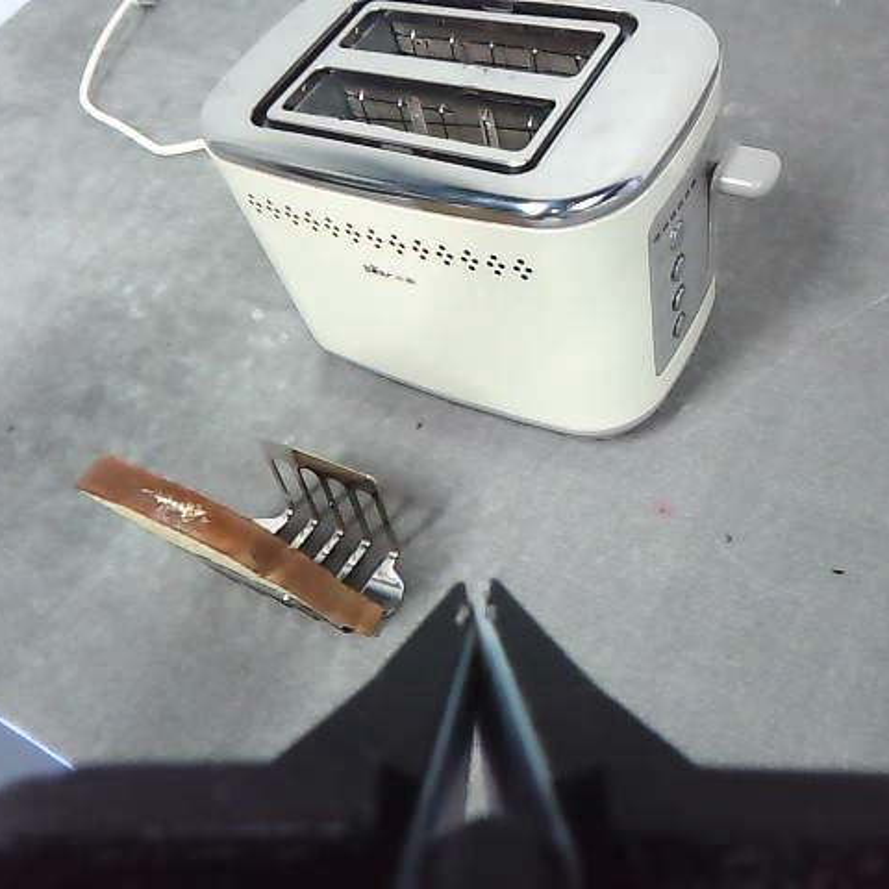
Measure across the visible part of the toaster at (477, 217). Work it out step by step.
Real span ≈ 23.6 cm
Edge pixels: (247, 217), (710, 217)
Apparent span = 710 - 247 = 463 px
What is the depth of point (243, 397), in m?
0.55
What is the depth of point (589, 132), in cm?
35.0
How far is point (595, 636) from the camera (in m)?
0.42
